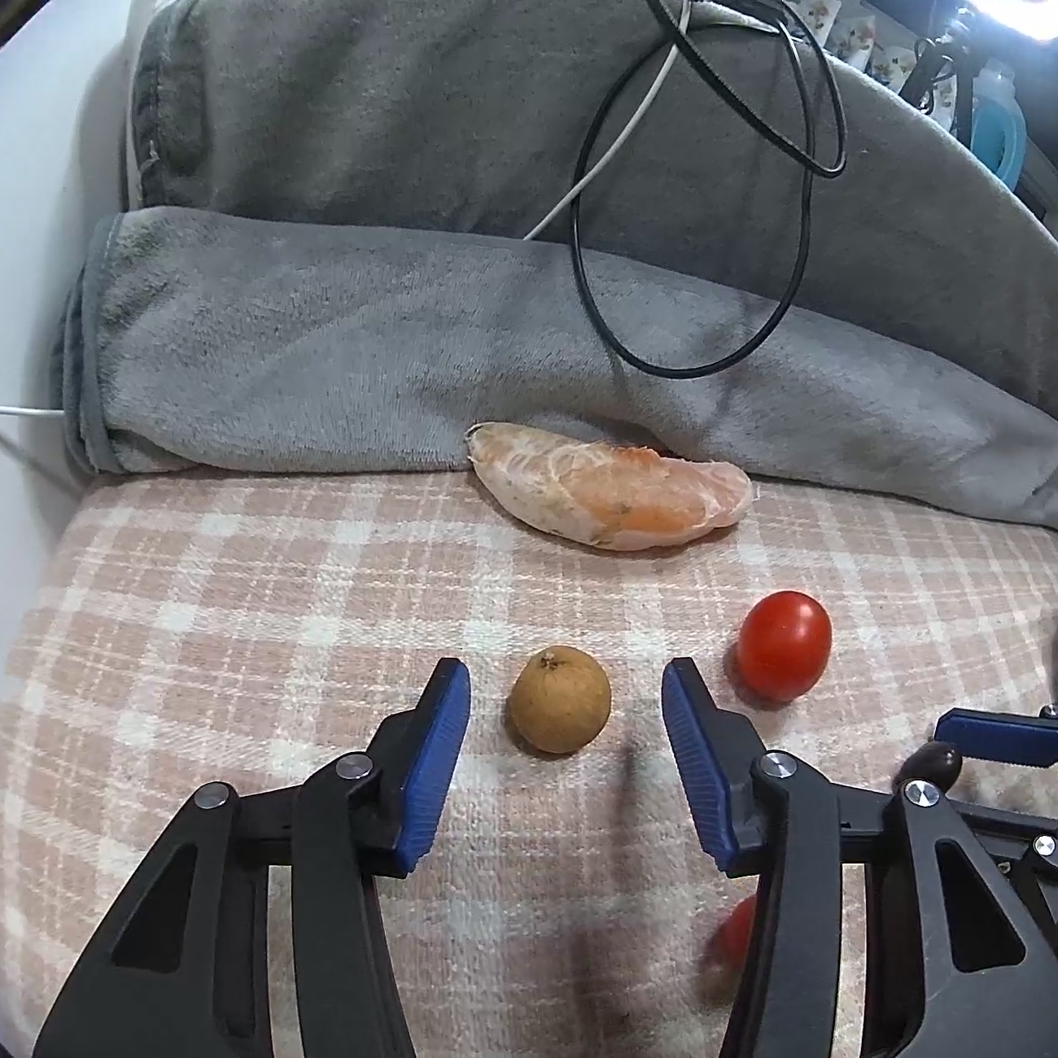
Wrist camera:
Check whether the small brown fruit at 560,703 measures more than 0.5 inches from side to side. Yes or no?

yes

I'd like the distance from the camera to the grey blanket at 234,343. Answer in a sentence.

The z-distance from the camera to the grey blanket at 234,343 is 5.5 inches.

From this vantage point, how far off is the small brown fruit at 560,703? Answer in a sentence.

Looking through the camera, the small brown fruit at 560,703 is about 4.4 inches away.

